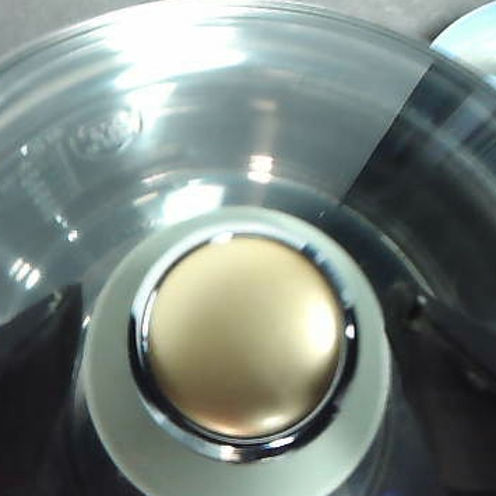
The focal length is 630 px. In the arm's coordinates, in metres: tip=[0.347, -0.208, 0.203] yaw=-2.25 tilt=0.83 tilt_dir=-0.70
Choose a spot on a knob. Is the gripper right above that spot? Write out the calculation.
Knob: at (241, 343)
Going straight down, the gripper lands at: (236, 302)
Offset right in the image ≈ 0.001 m
Offset up in the image ≈ -0.009 m
Image right, in the arm's axes = (cos(yaw), sin(yaw)) = (cos(-2.25), sin(-2.25)) = (-0.628, -0.778)
Image up, in the arm's axes = (-sin(yaw), cos(yaw)) = (0.778, -0.628)
Move = offset right · image right + offset up · image up = 0.001 · (-0.628, -0.778) + (-0.009) · (0.778, -0.628) = (-0.008, 0.005) m
New position = tip + move = (0.347, -0.208) + (-0.008, 0.005) = (0.339, -0.203) m
Distance to move = √((-0.008)² + 0.005²) = 0.009 m
Lined up (within 0.02 m)? 0.009 < 0.02, so yes
